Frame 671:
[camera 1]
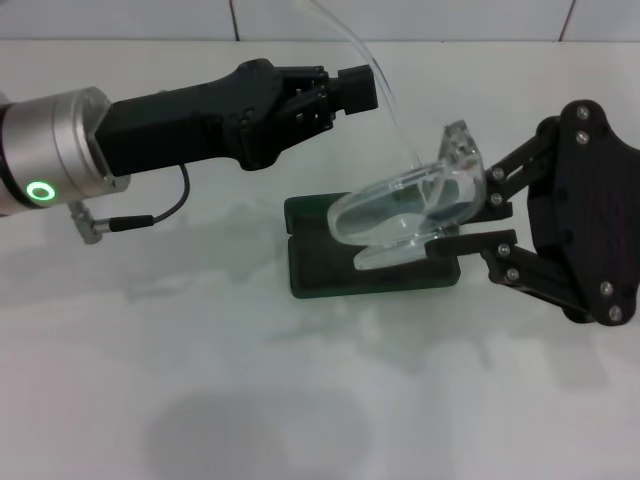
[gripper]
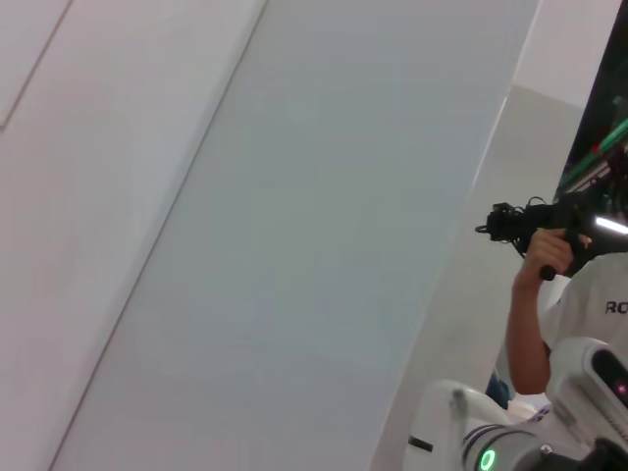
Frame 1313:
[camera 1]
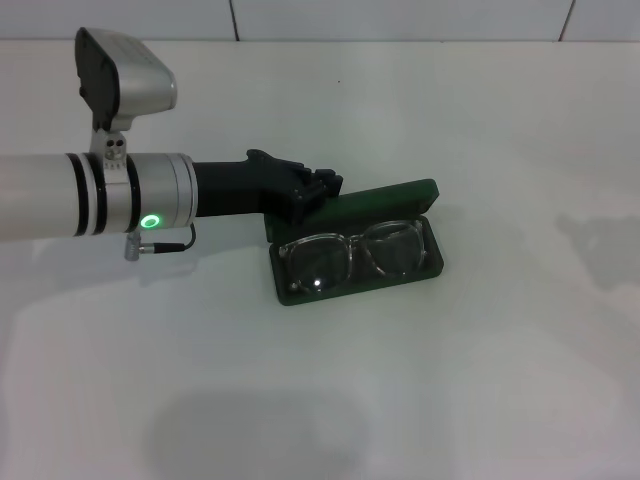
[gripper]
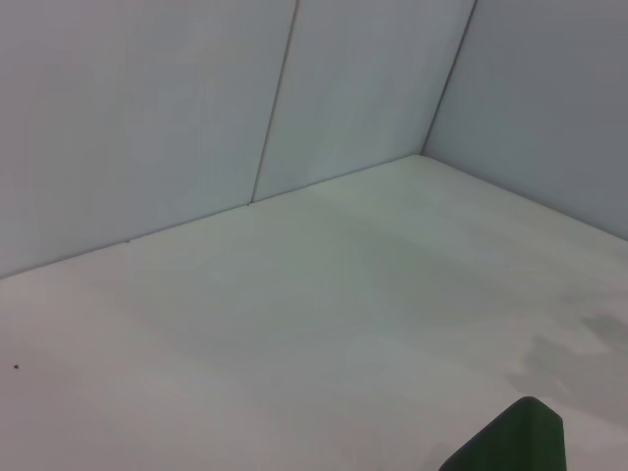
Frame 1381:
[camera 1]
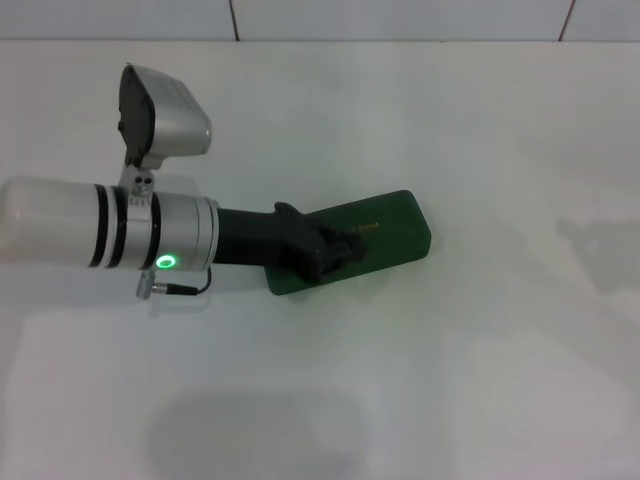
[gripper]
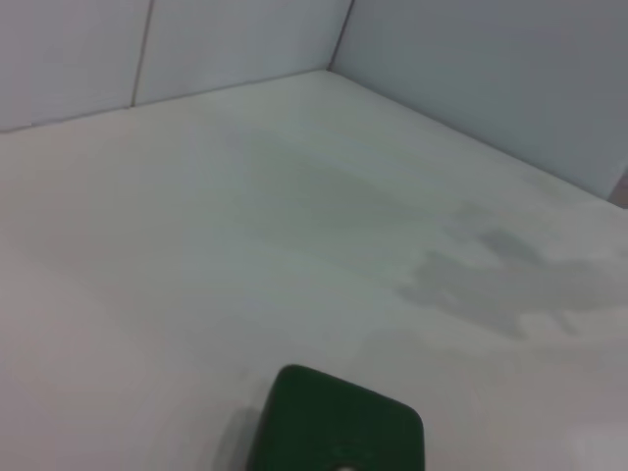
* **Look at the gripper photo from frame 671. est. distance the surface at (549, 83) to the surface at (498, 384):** 3 ft
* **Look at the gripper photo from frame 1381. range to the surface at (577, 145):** 2 ft
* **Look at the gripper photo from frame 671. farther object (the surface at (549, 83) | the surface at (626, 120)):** The surface at (626, 120)
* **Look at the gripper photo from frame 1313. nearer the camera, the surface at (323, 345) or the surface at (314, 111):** The surface at (323, 345)
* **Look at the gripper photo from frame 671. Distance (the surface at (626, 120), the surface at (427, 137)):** 12 ft
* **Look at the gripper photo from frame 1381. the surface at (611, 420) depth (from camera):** 1 ft
